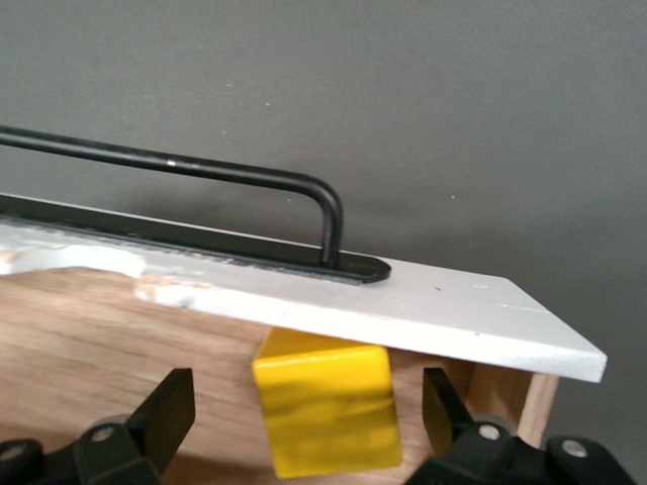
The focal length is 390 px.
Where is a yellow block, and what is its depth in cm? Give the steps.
Location: (325, 386)
Opposite edges: (262, 407), (392, 388)
Span in the image = √((392 − 262)² + (407 − 388)²) = 131 px
Actual span ≈ 4.8 cm
Depth = focal length × actual span ÷ span in the image = 390 × 4.8 ÷ 131 = 14.3 cm
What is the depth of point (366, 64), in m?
0.270
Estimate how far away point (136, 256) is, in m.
0.128
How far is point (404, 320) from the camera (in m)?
0.114
